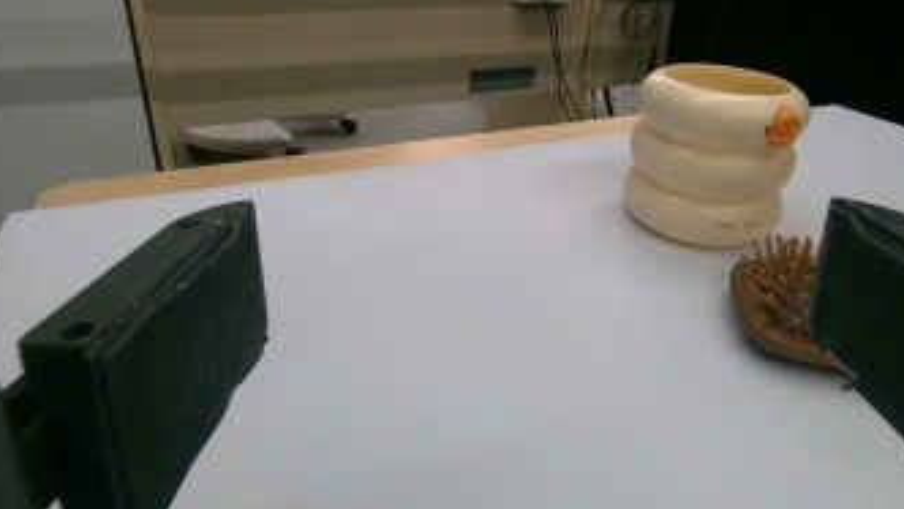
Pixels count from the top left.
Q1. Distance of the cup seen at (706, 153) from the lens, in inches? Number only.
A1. 13.7

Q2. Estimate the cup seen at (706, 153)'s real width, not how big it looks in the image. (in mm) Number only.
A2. 98

